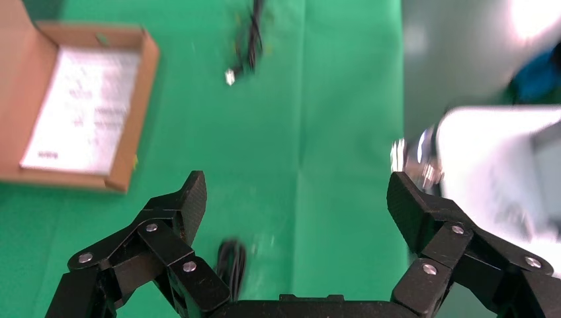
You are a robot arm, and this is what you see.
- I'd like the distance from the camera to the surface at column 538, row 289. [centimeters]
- ~7.9 centimeters
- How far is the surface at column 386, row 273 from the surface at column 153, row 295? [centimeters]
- ~30.1 centimeters
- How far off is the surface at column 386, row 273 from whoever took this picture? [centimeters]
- ~37.1 centimeters
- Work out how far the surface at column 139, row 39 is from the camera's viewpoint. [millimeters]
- ~447 millimeters
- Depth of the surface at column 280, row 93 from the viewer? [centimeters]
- ~44.4 centimeters
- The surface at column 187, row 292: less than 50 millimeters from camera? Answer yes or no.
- No
